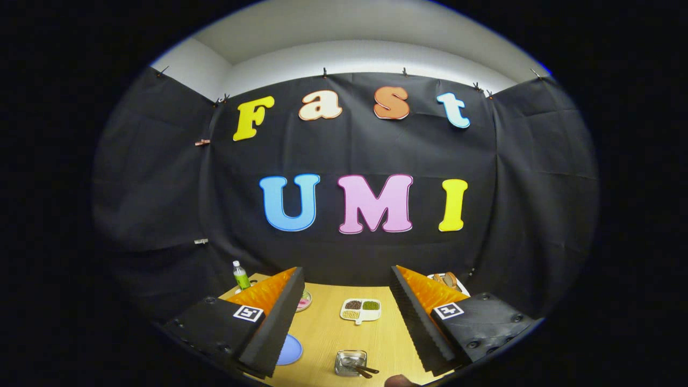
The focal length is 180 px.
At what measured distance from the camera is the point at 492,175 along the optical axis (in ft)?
2.461

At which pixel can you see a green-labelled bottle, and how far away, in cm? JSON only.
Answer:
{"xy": [240, 276], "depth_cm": 61.9}

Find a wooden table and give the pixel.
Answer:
(328, 333)

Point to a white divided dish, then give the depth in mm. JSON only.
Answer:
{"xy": [360, 310], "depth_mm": 561}

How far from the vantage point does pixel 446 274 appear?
0.487 m

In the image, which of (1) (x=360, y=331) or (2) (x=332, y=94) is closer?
(1) (x=360, y=331)

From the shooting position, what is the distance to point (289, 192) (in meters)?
0.812

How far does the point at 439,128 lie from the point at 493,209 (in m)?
0.604

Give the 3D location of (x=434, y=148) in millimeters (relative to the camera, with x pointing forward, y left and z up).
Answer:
(768, -427, 297)

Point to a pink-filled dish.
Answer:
(305, 299)

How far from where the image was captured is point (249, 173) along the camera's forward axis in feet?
2.707

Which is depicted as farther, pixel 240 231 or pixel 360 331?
pixel 240 231

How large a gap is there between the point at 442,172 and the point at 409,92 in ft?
1.835

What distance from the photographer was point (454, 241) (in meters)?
0.771

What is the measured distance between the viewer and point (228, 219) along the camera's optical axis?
2.811ft

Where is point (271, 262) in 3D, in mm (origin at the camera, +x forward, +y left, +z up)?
(843, 418, -383)

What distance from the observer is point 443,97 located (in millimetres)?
764

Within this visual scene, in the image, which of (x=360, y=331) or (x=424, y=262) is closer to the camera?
(x=360, y=331)

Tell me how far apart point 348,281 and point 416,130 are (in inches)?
36.86

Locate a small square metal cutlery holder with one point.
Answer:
(350, 362)

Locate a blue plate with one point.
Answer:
(291, 350)

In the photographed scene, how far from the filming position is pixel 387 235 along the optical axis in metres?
0.788

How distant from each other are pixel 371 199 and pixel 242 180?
0.687 metres
